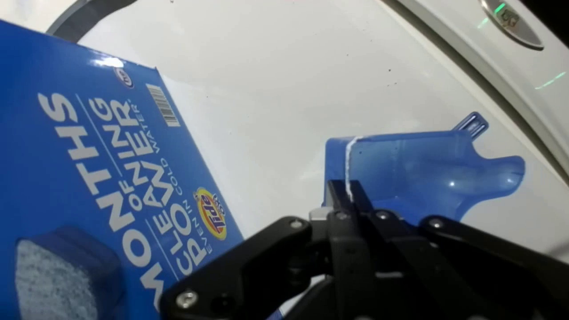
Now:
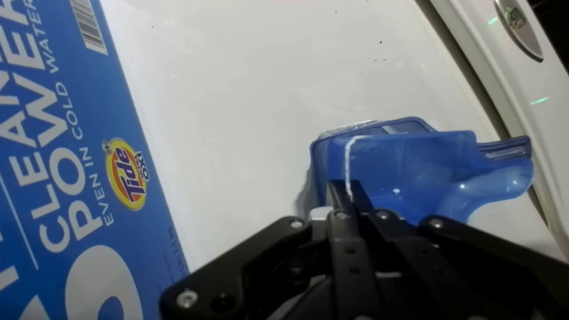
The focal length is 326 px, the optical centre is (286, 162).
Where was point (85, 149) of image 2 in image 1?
[185, 201]
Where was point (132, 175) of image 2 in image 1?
[215, 213]
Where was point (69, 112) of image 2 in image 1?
[171, 177]
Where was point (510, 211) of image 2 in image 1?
[536, 189]
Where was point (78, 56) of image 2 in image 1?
[166, 134]
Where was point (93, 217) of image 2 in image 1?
[200, 248]
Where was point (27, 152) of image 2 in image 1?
[159, 211]
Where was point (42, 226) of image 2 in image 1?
[177, 258]
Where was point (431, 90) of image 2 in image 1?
[441, 99]
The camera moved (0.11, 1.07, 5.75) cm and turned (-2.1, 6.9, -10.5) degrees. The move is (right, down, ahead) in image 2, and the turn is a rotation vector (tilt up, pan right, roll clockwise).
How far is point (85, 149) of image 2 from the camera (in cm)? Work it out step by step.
Match in image 1: (185, 201)
Lens distortion: small
Corrected for the turn = (185, 201) rotated by (2.1, -6.9, 10.5) degrees = (136, 167)
Parallax in x = 136 - 85 = 51 px
Pixels from centre = 136 - 286 = -150 px
Depth = (focal length * move right - pixels from centre * move ahead) / parallax = (326 * 0.11 - (-150) * 5.75) / 51 = (35.86 - (-862.5)) / 51 = 898.36 / 51 = 17.6 cm
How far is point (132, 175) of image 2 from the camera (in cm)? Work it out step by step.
Match in image 1: (215, 213)
Lens distortion: small
Corrected for the turn = (215, 213) rotated by (2.1, -6.9, 10.5) degrees = (166, 185)
Parallax in x = 166 - 132 = 34 px
Pixels from centre = 166 - 286 = -120 px
Depth = (focal length * move right - pixels from centre * move ahead) / parallax = (326 * 0.11 - (-120) * 5.75) / 34 = (35.86 - (-690)) / 34 = 725.86 / 34 = 21.3 cm
